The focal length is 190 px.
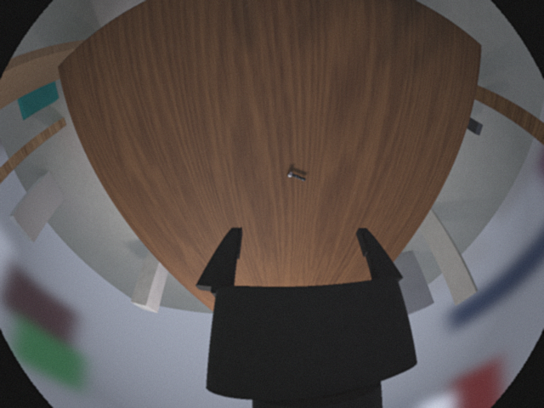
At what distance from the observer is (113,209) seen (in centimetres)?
146.6

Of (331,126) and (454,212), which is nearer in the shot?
(331,126)

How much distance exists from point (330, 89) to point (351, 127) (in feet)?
0.155

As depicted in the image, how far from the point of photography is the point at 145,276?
4.495ft

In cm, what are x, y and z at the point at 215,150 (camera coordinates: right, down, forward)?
(-6.1, -5.7, 18.8)

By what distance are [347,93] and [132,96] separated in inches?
8.67

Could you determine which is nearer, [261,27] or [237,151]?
[261,27]

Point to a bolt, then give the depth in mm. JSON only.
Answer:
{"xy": [295, 175], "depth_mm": 207}

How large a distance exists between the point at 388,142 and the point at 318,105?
9.8 centimetres

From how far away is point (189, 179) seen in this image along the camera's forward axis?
21.2 centimetres

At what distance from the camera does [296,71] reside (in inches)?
5.32

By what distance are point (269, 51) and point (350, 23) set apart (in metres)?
0.081

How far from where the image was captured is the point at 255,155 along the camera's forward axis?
194mm

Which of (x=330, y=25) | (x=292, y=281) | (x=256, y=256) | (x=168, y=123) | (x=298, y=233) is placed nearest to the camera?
(x=330, y=25)

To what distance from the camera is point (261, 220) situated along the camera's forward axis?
0.263 meters

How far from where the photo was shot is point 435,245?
1345 millimetres

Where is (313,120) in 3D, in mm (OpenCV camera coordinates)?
(41, -82, 168)

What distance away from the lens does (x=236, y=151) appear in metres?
0.190
